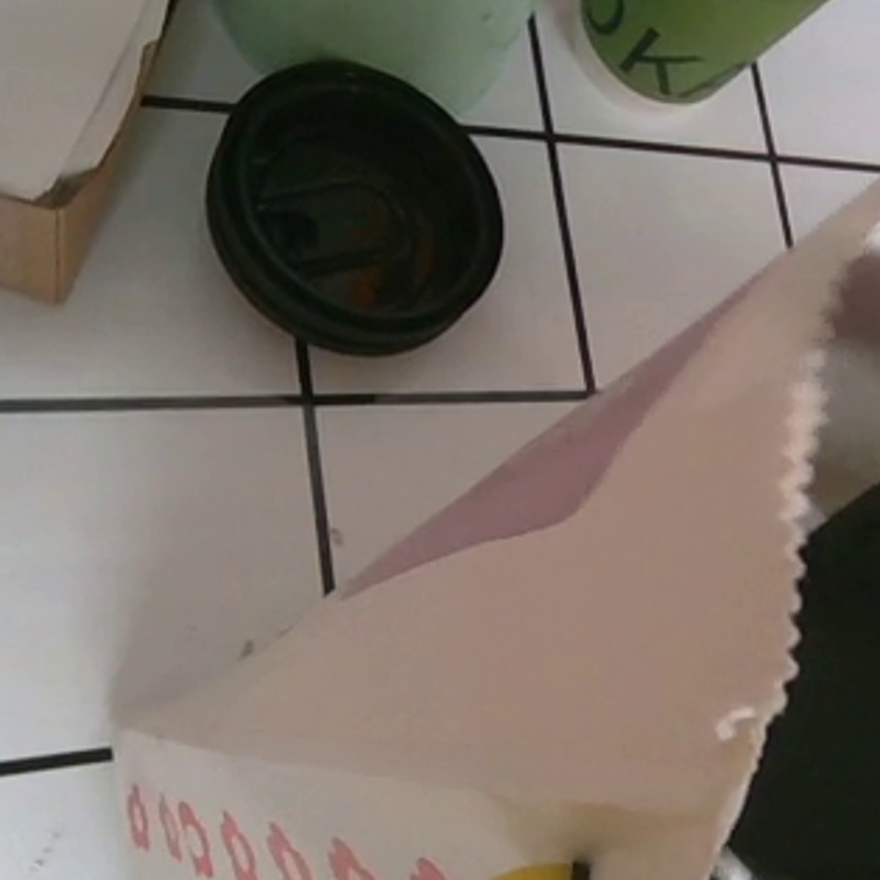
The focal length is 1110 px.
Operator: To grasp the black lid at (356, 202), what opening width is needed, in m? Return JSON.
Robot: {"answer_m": 0.087}
